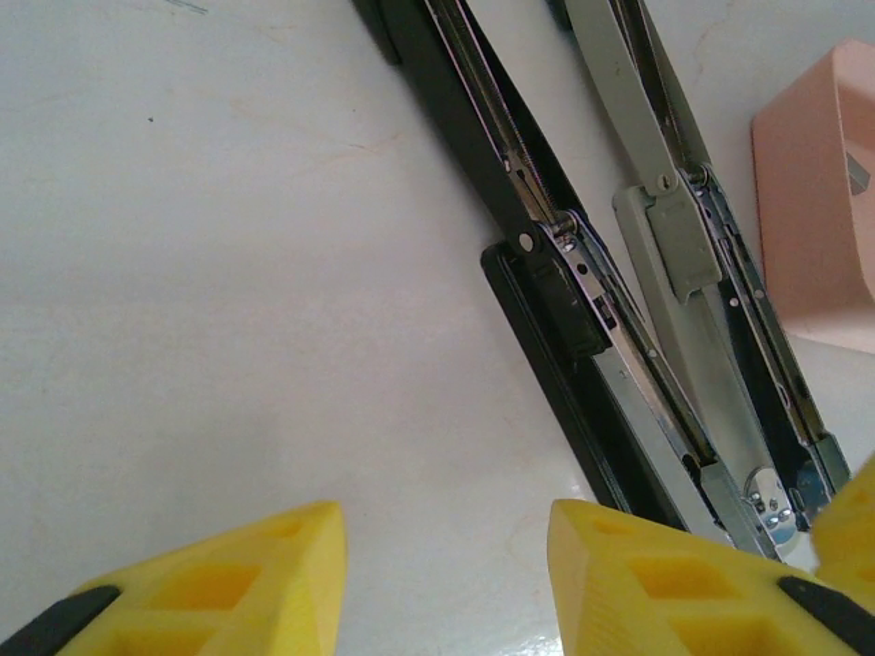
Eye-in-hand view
1. Report the distance the shallow pink tray near (x=815, y=130) lies ahead of the fingertips along the gripper's heading. (Unit: millimeters) Roughly is fine.
164 mm.
2. Going by the picture from the wrist, should the gripper shift up or shift down to point at the shallow pink tray near (x=815, y=130)?
Up.
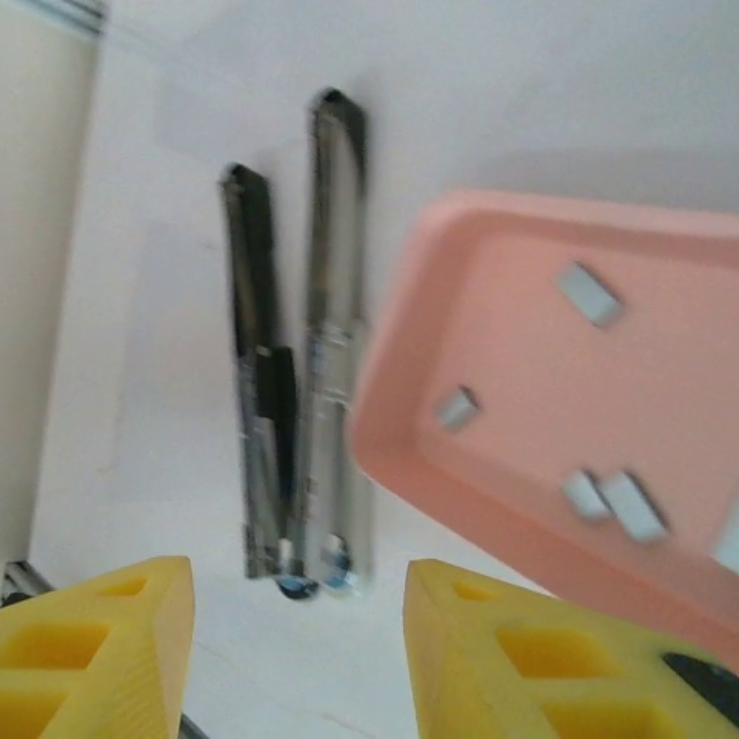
3. Report the distance the pink tray near (x=672, y=393) lies ahead of the fingertips along the gripper's heading. (Unit: millimeters) Roughly is fine.
124 mm.
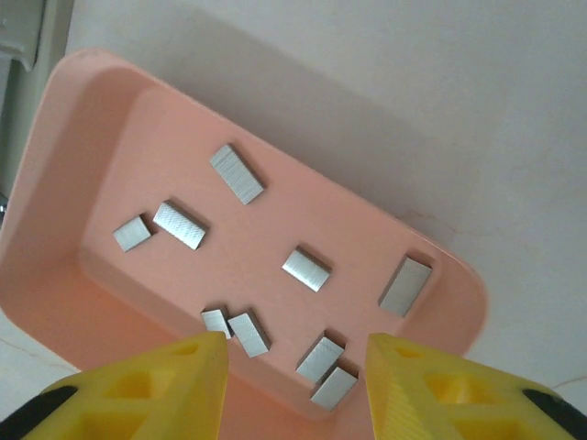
4. Report the distance the pink tray near (x=121, y=144) lies ahead of the fingertips along the gripper's heading. (Unit: millimeters) Roughly is fine.
107 mm.
